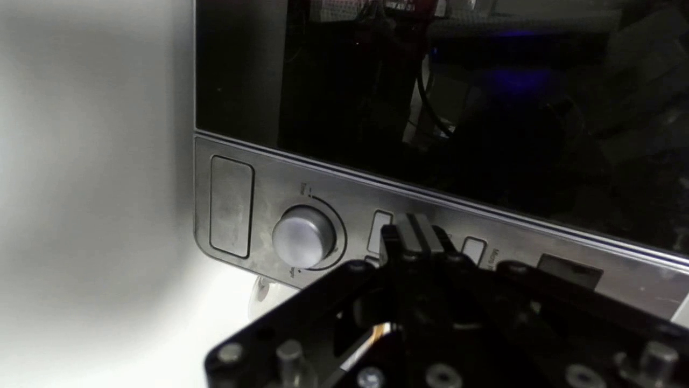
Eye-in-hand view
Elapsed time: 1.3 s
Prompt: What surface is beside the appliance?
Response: There is a plain, pale surface beside it.

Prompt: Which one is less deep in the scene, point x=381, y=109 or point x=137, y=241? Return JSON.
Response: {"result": "point x=381, y=109"}

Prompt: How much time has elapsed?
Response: 1.3 s

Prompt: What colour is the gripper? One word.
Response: Black

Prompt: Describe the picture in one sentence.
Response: A dark gripper is in front of a silver appliance panel with a round dial and rectangular buttons, below a glossy dark door.

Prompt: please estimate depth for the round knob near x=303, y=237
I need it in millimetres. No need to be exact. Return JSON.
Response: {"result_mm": 203}

